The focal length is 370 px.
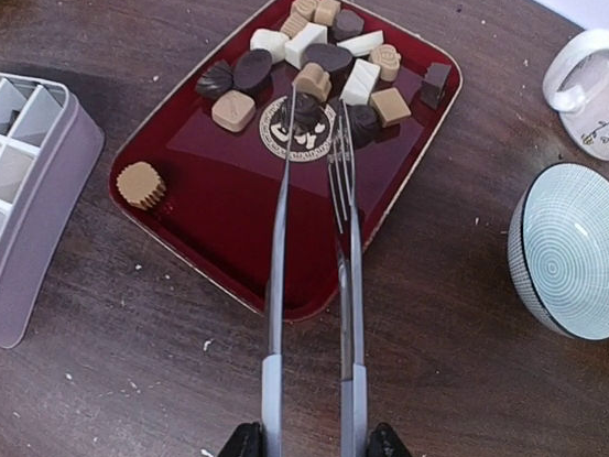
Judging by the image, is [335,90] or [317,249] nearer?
[317,249]

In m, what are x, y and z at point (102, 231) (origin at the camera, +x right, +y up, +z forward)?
(-0.137, -0.002, 0.230)

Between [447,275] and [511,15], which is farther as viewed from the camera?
[511,15]

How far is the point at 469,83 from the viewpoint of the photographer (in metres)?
0.28

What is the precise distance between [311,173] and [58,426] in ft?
0.81

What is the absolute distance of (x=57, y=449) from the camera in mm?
184

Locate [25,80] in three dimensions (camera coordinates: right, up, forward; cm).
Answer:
(-20.1, 10.8, 20.3)

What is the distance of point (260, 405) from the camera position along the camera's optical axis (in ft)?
0.67

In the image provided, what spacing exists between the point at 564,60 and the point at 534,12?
19.1cm

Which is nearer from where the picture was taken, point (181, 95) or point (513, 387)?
point (513, 387)

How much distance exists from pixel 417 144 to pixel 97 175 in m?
0.23

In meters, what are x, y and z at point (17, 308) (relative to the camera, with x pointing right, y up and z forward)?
(-0.191, -0.052, 0.193)

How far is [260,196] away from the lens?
0.24 meters

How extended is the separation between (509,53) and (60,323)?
17.30 inches

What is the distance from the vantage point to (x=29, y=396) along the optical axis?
0.19 metres

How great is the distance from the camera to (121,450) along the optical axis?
0.19 m

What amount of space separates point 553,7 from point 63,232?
0.57 meters

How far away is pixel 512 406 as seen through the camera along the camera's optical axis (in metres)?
0.20

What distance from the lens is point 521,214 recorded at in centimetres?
18.2

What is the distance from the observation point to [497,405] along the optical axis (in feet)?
0.68

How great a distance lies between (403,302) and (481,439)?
4.35 inches
